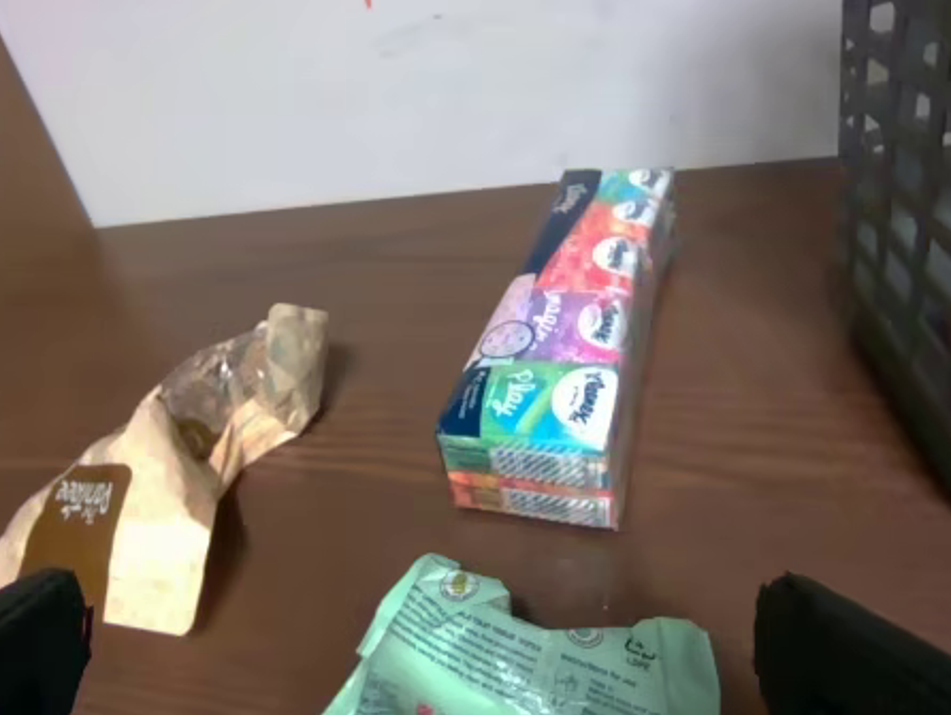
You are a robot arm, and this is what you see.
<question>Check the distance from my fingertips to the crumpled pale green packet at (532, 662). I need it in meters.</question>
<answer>0.118 m</answer>
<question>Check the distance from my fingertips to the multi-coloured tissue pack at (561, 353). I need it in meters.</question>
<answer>0.226 m</answer>
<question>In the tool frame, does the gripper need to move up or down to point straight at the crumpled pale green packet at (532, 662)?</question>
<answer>down</answer>
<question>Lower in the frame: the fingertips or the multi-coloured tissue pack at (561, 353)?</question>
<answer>the fingertips</answer>
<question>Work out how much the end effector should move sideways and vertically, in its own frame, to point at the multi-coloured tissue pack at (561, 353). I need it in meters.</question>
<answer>0.064 m to the right, 0.059 m down</answer>
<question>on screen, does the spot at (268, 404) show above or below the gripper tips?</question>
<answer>above</answer>
